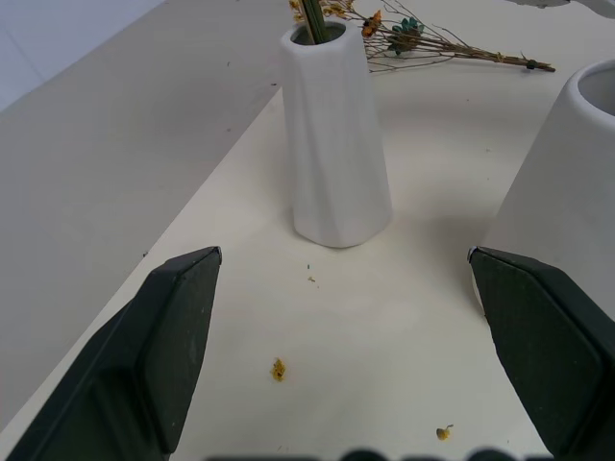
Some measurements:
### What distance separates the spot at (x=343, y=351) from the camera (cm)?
23.7 cm

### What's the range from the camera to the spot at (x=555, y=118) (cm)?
15.2 cm

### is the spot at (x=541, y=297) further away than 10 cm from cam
no

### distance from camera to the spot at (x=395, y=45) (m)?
0.456 m

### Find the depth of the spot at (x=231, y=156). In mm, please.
389 mm

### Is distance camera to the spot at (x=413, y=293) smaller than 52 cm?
yes

